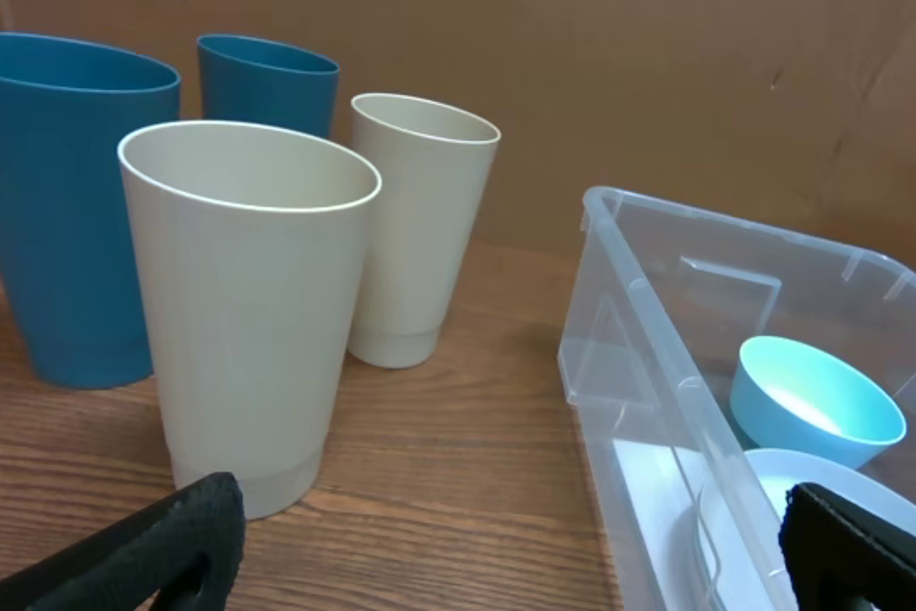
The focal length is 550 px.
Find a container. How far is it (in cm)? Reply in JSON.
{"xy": [698, 279], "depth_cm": 43.9}
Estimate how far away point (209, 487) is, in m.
0.085
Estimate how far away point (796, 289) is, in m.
0.451
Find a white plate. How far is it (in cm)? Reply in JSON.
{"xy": [784, 467], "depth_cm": 34.3}
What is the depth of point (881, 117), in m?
0.572
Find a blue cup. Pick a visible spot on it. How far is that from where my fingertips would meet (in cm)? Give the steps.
Where the fingertips would meet: pixel (512, 502), depth ≈ 9.5 cm
Blue cup: pixel (68, 94), depth ≈ 22.1 cm
Ahead = object depth − fingertip depth = 22.1 − 9.5 = 12.6 cm
Right of the fingertips ≈ -18.2 cm
Down from the fingertips ≈ -12.0 cm
Total distance = √(ahead² + right² + down²) = √(12.6² + (-18.2)² + (-12.0)²) = 25.2 cm
